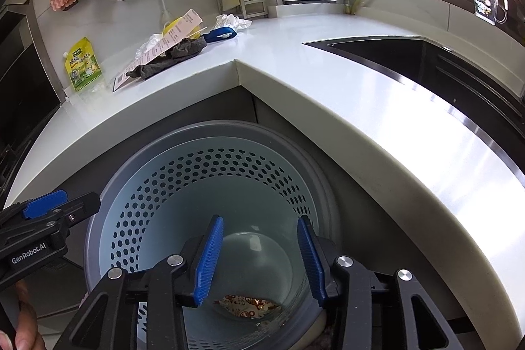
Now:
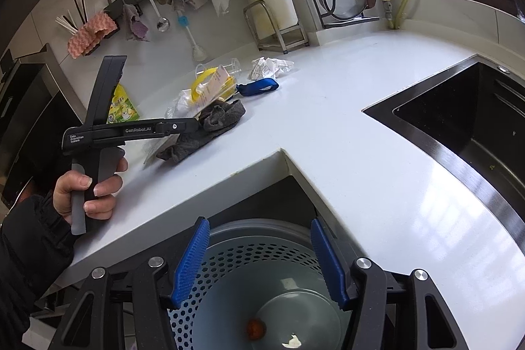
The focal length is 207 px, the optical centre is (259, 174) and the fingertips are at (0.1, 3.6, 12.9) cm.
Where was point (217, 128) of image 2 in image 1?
[183, 55]
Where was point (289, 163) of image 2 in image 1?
[240, 73]
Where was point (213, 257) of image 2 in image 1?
[172, 162]
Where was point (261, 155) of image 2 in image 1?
[218, 63]
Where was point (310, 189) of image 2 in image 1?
[263, 81]
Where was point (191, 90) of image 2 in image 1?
[162, 33]
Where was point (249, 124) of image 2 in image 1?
[209, 54]
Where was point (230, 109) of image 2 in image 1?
[195, 40]
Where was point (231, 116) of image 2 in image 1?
[195, 46]
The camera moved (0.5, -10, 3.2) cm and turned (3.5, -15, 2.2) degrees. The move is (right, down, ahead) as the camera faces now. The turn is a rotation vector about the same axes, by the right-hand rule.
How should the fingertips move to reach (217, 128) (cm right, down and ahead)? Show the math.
Same point in image 1: (183, 55)
Lens distortion: too large to triangulate
Depth ≈ 25.1 cm
Right of the camera ≈ -5.3 cm
Down from the camera ≈ -5.7 cm
From the fingertips = (right, down, depth) - fingertips = (-5.3, -5.7, 25.1) - (0.1, 3.6, 12.9) = (-5.4, -9.3, 12.2) cm
Between the fingers? no
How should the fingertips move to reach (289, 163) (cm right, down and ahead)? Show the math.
Same point in image 1: (240, 73)
Lens distortion: too large to triangulate
Depth ≈ 19.5 cm
Right of the camera = (x - centre x) · depth / focal length = (289 - 259) · 19.5 / 207 = 2.8 cm
Down from the camera = (y - centre y) · depth / focal length = (163 - 174) · 19.5 / 207 = -1.0 cm
From the fingertips = (right, down, depth) - fingertips = (2.8, -1.0, 19.5) - (0.1, 3.6, 12.9) = (2.7, -4.6, 6.6) cm
Between the fingers? no
